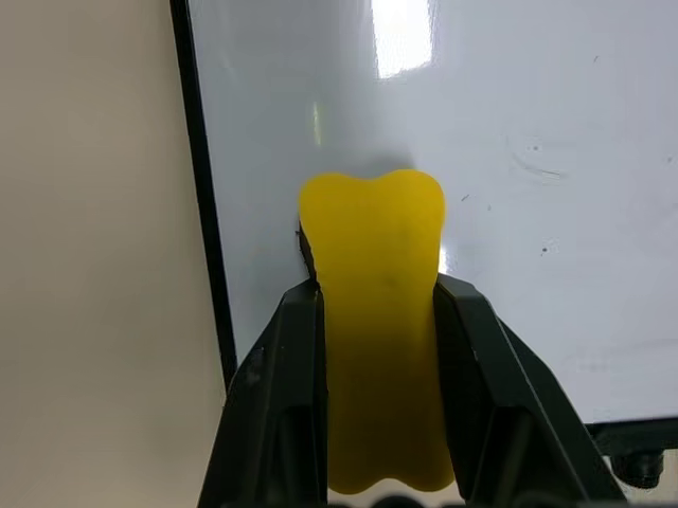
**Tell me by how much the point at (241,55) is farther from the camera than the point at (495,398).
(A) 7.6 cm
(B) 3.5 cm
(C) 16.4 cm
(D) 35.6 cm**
B

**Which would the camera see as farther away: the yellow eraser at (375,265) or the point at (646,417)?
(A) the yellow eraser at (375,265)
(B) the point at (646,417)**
B

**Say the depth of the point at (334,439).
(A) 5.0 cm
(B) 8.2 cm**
B

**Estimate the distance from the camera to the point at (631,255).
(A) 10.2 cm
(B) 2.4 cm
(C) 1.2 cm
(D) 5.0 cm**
A

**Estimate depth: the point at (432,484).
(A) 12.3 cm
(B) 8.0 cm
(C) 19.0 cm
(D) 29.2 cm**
B

